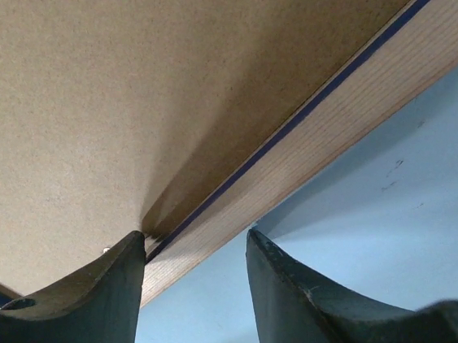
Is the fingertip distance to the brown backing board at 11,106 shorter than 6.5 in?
yes
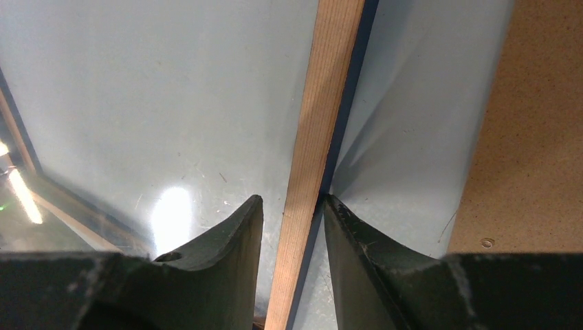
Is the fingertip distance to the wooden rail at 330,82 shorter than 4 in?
yes
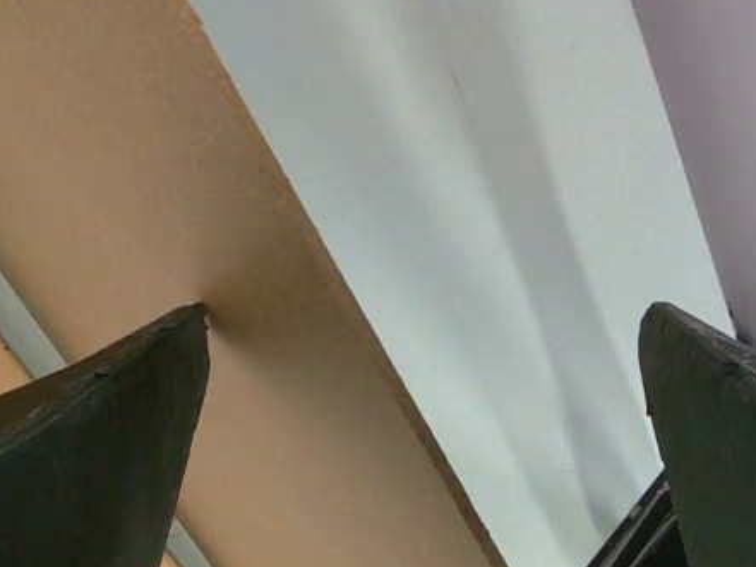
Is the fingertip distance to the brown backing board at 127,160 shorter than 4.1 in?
yes
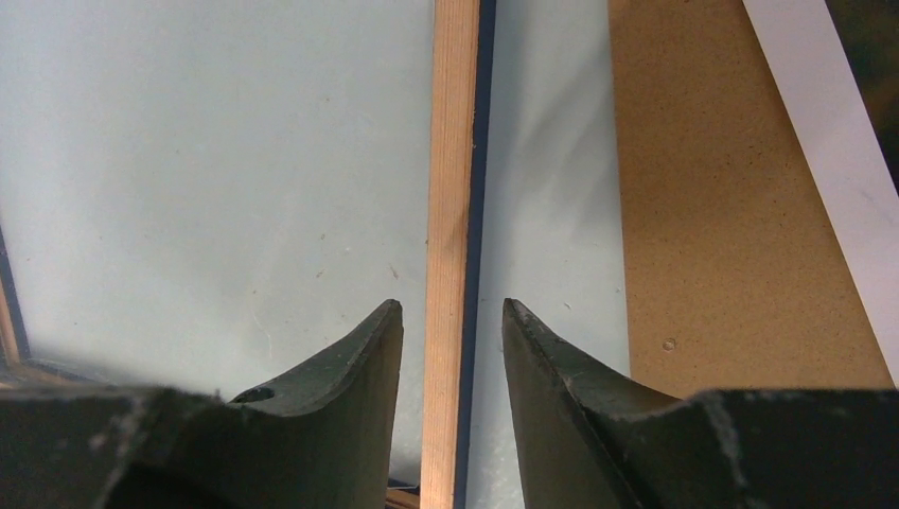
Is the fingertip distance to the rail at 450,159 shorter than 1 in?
no
